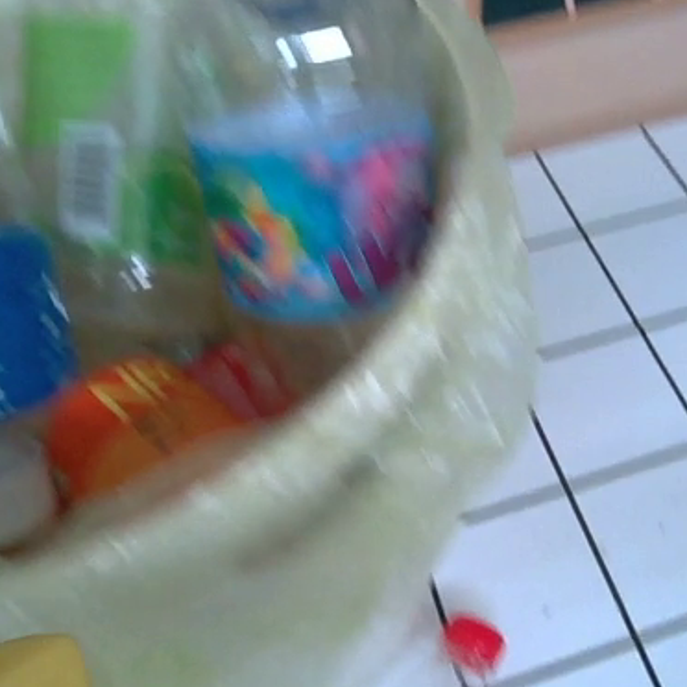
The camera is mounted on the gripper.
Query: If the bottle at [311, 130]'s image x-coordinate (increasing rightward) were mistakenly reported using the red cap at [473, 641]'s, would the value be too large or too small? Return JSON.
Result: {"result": "too large"}
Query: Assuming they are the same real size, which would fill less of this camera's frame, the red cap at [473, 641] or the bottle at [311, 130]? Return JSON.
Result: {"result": "the red cap"}
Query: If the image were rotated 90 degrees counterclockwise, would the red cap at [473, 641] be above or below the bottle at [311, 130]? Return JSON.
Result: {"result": "above"}
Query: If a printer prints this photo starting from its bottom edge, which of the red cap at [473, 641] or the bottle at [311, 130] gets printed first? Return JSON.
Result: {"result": "the red cap"}
